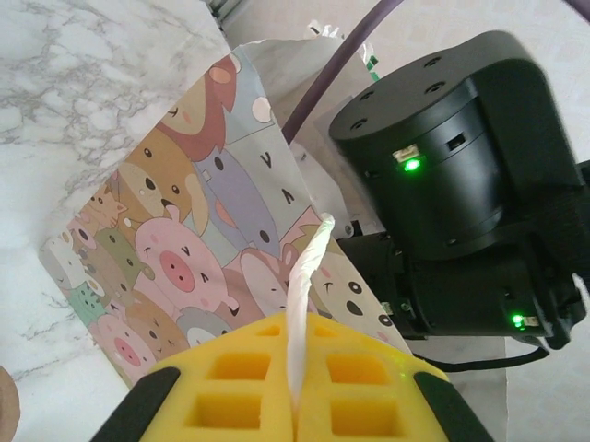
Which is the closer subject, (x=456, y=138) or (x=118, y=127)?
(x=456, y=138)

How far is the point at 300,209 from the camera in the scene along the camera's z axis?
0.127 m

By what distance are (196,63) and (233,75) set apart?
1.552ft

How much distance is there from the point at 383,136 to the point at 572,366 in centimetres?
68.9

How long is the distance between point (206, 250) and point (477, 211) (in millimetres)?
112

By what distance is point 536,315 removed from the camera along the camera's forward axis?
0.442ft

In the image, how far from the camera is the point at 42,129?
33.0 cm

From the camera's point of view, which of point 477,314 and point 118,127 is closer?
point 477,314

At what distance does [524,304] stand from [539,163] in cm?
5.5

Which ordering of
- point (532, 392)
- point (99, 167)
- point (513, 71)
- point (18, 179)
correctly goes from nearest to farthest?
1. point (513, 71)
2. point (18, 179)
3. point (99, 167)
4. point (532, 392)

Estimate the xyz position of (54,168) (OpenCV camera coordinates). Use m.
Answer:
(-0.218, -0.047, 0.326)

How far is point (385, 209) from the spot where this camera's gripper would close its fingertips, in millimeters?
60

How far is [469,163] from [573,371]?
0.676 meters

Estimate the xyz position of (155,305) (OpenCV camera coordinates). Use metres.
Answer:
(-0.081, 0.051, 0.211)

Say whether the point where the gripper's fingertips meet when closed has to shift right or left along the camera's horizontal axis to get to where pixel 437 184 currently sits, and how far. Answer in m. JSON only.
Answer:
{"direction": "right", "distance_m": 0.046}

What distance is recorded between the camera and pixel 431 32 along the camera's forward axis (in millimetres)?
539

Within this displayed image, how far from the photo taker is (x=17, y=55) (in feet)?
1.109

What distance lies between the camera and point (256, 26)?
669 mm

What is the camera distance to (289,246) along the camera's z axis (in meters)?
0.138

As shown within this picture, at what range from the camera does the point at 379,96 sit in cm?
13.6

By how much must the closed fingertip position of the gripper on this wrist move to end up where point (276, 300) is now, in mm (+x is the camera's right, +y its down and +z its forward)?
(-9, 6, 62)

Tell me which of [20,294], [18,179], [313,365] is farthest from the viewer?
[18,179]

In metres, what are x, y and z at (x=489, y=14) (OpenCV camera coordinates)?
(0.274, -0.287, 0.499)

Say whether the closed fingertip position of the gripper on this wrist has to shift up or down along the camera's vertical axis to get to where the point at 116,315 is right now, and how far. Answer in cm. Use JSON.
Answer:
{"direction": "down", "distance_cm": 3.7}

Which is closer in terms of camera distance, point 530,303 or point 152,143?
point 530,303

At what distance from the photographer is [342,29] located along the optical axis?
23.61 inches

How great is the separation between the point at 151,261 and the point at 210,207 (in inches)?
2.52
